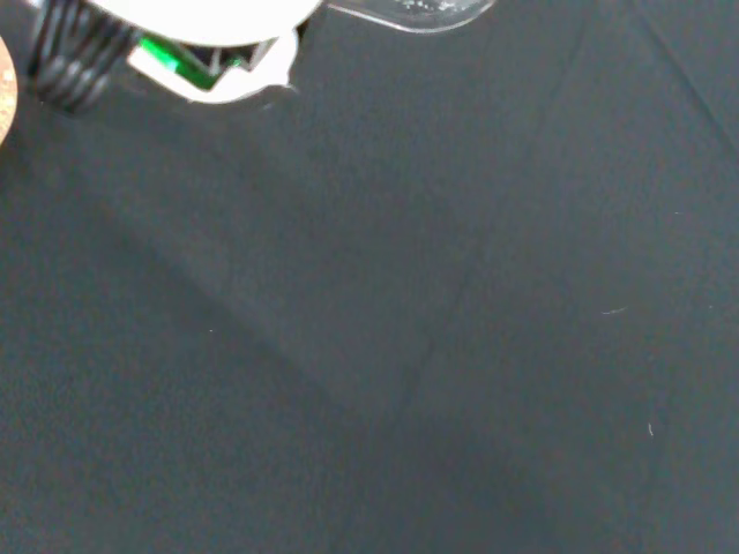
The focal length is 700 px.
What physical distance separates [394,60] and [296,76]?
70 millimetres

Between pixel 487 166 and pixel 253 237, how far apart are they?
17.4 cm

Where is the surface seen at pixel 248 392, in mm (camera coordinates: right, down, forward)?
(-57, 53, 325)

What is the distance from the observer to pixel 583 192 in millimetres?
498

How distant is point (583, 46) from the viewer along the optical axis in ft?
1.705

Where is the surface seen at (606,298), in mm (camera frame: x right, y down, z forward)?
(164, 14, 497)

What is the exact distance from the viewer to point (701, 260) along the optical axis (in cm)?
57.9

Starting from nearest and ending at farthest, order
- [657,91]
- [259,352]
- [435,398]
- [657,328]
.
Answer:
[259,352] < [435,398] < [657,328] < [657,91]

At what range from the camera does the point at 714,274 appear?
0.587 metres

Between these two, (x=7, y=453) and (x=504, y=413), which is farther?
(x=504, y=413)

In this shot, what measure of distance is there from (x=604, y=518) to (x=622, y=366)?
0.104 m

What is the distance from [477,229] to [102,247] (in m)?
0.222

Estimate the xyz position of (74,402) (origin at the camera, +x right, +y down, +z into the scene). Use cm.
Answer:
(-11.8, 4.9, 28.1)

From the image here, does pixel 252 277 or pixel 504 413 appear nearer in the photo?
pixel 252 277

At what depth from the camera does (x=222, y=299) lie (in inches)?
12.74

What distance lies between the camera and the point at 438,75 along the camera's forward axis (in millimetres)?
427

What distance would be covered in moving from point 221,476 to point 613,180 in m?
0.358

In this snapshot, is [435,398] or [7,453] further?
[435,398]

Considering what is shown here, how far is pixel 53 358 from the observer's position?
278 mm

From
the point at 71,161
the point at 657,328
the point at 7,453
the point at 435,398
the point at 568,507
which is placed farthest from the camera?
the point at 657,328

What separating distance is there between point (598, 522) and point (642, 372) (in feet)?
0.374

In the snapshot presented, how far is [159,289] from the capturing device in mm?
307

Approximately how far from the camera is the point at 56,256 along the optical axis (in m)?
0.284
